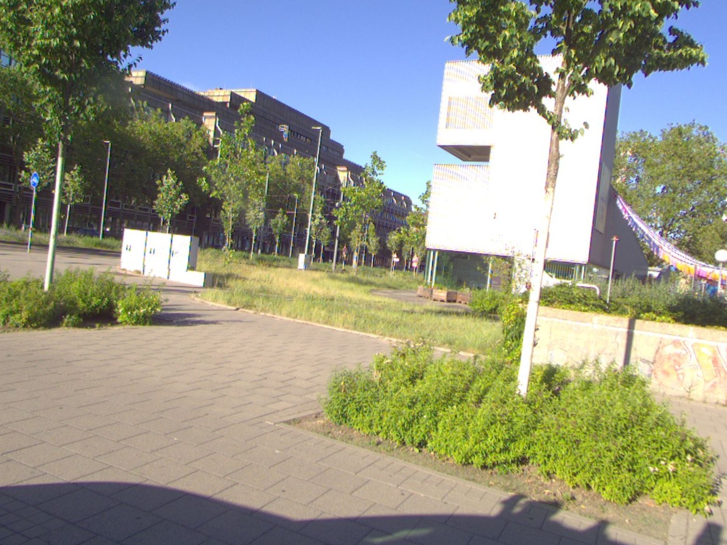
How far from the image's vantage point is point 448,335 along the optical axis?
10.7m

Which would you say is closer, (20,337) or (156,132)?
(20,337)

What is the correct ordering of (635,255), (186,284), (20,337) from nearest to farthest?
1. (20,337)
2. (186,284)
3. (635,255)

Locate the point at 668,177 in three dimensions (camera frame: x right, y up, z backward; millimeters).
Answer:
(33168, 9875, -63998)

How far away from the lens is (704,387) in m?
7.81

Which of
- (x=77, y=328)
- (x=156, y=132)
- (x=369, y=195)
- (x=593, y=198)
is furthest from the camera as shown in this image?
(x=156, y=132)

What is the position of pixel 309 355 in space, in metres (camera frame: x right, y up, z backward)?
(-0.72, -1.06, -7.89)

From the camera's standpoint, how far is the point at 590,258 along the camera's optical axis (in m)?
31.5

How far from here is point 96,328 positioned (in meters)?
8.14

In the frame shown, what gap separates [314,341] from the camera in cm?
899

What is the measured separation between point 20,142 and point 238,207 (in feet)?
137

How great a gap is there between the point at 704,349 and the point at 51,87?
980 cm

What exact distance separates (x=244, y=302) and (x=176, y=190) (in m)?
32.2

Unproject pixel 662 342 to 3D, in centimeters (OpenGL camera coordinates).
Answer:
(409, -93, -807)

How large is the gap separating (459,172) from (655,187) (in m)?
43.3

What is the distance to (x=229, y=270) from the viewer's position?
82.7 feet

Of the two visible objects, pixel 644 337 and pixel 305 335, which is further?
pixel 305 335

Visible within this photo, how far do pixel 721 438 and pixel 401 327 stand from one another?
604cm

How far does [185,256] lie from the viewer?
1885 centimetres

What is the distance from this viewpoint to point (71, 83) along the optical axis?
29.1 feet

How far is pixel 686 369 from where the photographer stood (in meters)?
7.90

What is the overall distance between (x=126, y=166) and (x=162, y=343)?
2618 inches

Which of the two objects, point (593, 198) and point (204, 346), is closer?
point (204, 346)
